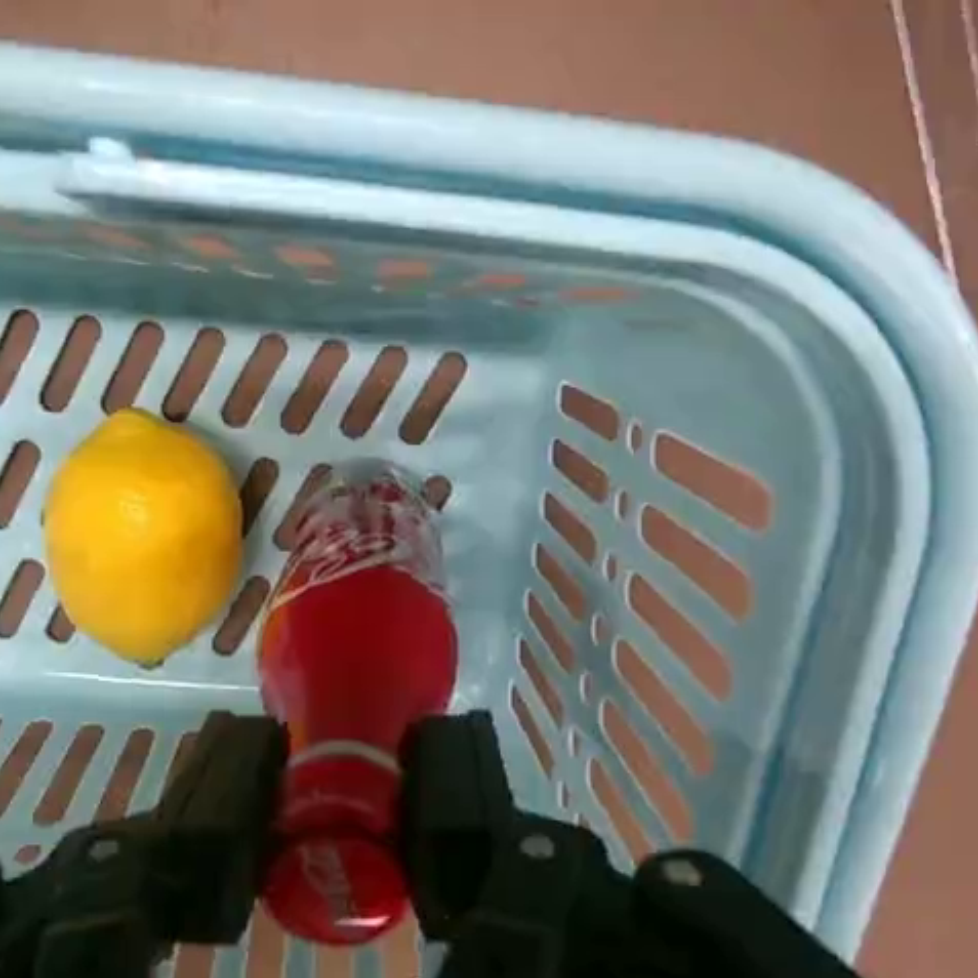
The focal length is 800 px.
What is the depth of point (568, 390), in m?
0.265
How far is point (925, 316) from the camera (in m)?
0.112
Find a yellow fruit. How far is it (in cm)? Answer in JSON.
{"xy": [140, 523], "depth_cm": 24.6}
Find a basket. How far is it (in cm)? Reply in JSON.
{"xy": [677, 380], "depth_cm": 18.3}
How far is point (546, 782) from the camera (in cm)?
26.3
